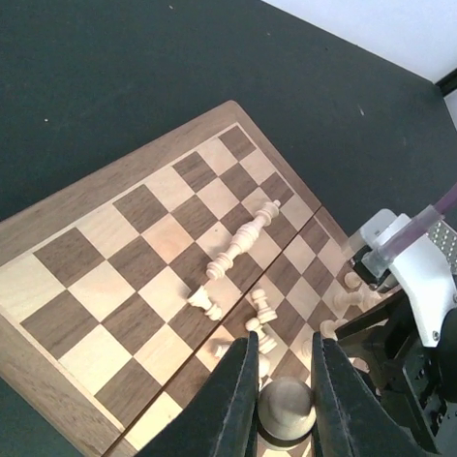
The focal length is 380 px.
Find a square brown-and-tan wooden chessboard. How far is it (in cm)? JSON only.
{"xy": [85, 323], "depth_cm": 23.5}
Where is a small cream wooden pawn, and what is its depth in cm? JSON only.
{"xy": [199, 299], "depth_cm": 27.2}
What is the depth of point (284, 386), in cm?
8.2
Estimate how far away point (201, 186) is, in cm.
32.5
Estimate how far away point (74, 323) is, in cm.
23.1
